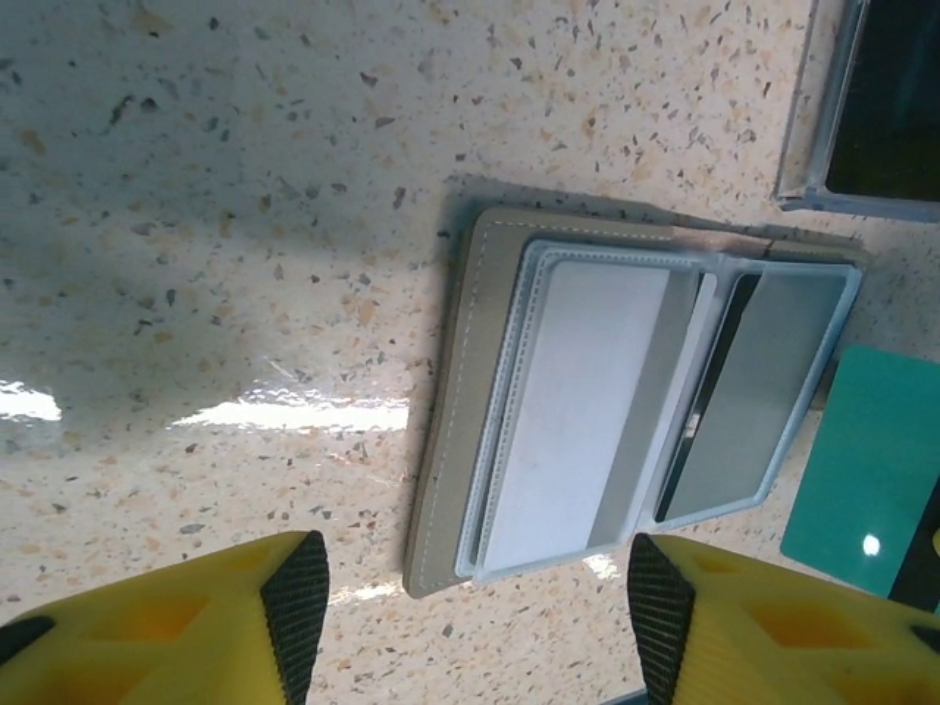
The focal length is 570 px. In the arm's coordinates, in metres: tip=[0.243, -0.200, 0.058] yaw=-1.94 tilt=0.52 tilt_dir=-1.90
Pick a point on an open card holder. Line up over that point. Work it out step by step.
Open card holder: at (448, 426)
Spot straight below the gripper: (373, 420)
Error right in the image ≈ 0.016 m
Error up in the image ≈ -0.002 m
Image right, in the arm's axes = (cos(yaw), sin(yaw)) = (cos(-1.94), sin(-1.94)) = (-0.361, -0.933)
Image up, in the arm's axes = (-sin(yaw), cos(yaw)) = (0.933, -0.361)
Move = error right × image right + error up × image up = 0.016 × (-0.361, -0.933) + (-0.002) × (0.933, -0.361) = (-0.008, -0.014) m
Goal = tip + move = (0.243, -0.200) + (-0.008, -0.014) = (0.235, -0.214) m
Distance to move = √((-0.008)² + (-0.014)²) = 0.016 m
Lined up before moving (within 0.02 m)? 0.016 < 0.02, so yes
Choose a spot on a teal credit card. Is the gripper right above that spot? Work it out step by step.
Teal credit card: at (867, 470)
Spot straight below the gripper: (373, 420)
Error right in the image ≈ 0.155 m
Error up in the image ≈ -0.048 m
Image right, in the arm's axes = (cos(yaw), sin(yaw)) = (cos(-1.94), sin(-1.94)) = (-0.361, -0.933)
Image up, in the arm's axes = (-sin(yaw), cos(yaw)) = (0.933, -0.361)
Move = error right × image right + error up × image up = 0.155 × (-0.361, -0.933) + (-0.048) × (0.933, -0.361) = (-0.101, -0.127) m
Goal = tip + move = (0.243, -0.200) + (-0.101, -0.127) = (0.142, -0.327) m
Distance to move = √((-0.101)² + (-0.127)²) = 0.162 m
Lined up (within 0.02 m)? 0.162 ≥ 0.02, so no
